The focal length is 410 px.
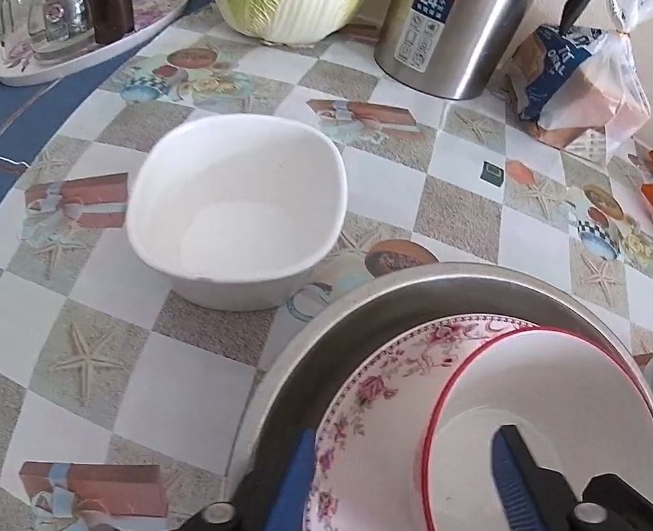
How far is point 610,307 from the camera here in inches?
10.83

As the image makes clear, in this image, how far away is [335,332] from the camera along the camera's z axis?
0.171 meters

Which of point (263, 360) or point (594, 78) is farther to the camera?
point (594, 78)

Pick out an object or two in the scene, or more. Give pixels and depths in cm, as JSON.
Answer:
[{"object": "desk", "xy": [67, 338], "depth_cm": 21.0}]

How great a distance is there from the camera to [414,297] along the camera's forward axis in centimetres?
18.5

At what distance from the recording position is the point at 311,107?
0.337 metres

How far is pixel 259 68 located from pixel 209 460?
0.333 meters

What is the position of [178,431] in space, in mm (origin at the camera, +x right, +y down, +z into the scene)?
(-81, 83, 194)

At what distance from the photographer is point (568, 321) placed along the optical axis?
0.192m

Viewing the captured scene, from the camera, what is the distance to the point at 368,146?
0.319m

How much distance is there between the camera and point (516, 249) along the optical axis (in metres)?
0.290

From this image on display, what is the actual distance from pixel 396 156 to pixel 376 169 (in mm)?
24

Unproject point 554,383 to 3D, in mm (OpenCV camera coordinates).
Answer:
(99, 50, 155)

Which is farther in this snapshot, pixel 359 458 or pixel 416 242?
pixel 416 242

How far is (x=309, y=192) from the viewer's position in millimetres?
245

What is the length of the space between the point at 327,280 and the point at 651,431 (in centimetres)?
19.6

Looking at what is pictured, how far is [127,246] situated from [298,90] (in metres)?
0.200

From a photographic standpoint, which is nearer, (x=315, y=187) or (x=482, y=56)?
(x=315, y=187)
